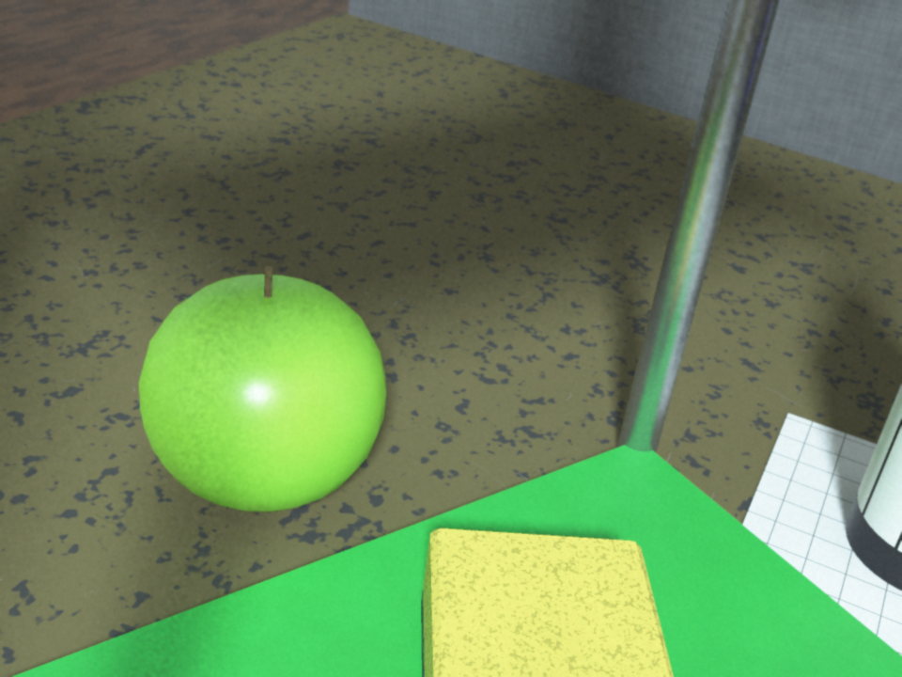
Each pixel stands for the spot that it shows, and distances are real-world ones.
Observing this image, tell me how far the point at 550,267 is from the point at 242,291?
0.762 ft

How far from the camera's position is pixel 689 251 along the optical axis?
0.379 meters

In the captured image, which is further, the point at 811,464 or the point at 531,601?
the point at 811,464

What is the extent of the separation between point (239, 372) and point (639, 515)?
0.498 feet

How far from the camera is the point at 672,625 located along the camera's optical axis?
1.149 feet

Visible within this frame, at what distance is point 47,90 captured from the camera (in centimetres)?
247.6

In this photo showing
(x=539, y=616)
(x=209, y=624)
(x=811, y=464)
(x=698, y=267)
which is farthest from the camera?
(x=811, y=464)

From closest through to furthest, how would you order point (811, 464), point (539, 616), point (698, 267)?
1. point (539, 616)
2. point (698, 267)
3. point (811, 464)

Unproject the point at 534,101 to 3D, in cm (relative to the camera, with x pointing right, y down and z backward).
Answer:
(5.7, -16.2, -75.9)

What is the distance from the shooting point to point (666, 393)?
0.411 m

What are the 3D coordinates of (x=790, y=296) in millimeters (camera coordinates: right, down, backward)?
(172, -21, -562)

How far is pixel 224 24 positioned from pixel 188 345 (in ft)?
9.312

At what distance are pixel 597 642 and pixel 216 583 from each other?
12.6 centimetres

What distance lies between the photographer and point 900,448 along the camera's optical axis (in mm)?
372

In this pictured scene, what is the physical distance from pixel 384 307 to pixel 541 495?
0.146 m

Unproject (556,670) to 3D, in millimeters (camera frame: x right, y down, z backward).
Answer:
(28, 87, -290)

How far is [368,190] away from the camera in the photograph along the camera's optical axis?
24.00 inches

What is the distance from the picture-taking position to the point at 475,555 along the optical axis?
1.058 ft

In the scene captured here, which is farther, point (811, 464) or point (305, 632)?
point (811, 464)

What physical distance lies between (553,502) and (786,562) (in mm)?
82

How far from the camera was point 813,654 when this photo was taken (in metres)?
0.347

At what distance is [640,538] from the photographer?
38.3 cm
